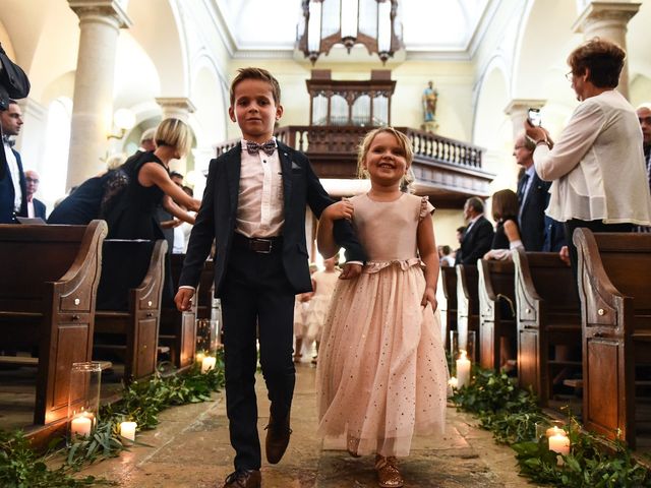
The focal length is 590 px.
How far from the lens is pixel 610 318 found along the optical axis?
265 cm

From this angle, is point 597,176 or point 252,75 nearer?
point 252,75

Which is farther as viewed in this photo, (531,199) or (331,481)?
(531,199)

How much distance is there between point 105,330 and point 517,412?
2676mm

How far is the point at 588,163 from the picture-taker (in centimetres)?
305

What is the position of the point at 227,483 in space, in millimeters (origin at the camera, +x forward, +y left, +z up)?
(2154, 360, -879)

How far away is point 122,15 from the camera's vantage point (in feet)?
28.1

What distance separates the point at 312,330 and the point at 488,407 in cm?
314

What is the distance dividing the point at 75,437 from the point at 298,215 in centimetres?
145

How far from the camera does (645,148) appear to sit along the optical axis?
163 inches

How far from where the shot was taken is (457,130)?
695 inches

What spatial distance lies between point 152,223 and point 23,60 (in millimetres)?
10266

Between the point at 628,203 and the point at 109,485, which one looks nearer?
the point at 109,485

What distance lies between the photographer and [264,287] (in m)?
2.28

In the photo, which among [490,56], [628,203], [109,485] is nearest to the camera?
[109,485]

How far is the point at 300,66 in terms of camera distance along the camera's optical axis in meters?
17.9

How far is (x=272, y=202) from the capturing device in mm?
2365

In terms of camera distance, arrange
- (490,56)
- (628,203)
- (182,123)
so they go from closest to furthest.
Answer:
(628,203)
(182,123)
(490,56)

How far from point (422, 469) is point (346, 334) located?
2.24 ft

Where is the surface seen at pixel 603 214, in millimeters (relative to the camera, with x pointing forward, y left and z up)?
(2977, -1410, 152)

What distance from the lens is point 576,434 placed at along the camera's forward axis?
8.40 feet

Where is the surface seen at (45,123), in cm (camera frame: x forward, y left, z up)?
(1368, 653, 281)

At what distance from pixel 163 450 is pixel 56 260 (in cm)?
124
